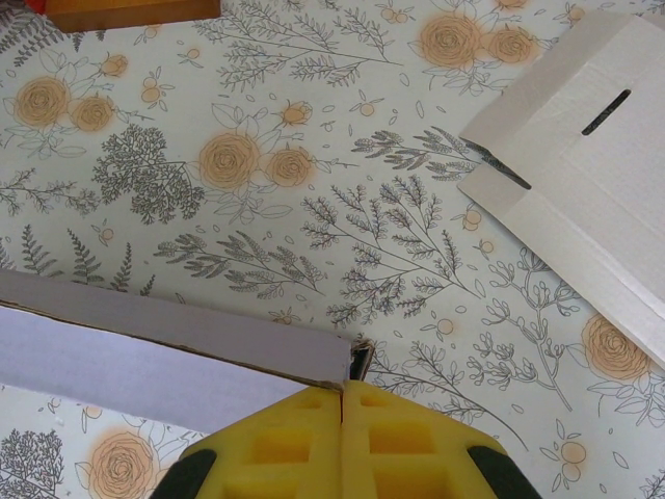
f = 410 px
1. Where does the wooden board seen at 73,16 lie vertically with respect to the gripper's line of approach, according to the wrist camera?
Looks like 10.1 cm up.
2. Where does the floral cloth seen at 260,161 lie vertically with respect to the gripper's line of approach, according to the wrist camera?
Looks like 1.1 cm up.
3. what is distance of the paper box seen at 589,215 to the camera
The depth is 22.8 cm.
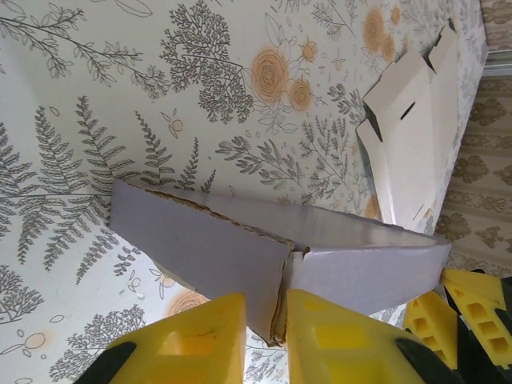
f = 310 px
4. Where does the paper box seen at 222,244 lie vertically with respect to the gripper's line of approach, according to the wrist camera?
Looks like 0.8 cm up.
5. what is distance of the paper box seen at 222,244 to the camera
The depth is 11.0 cm.
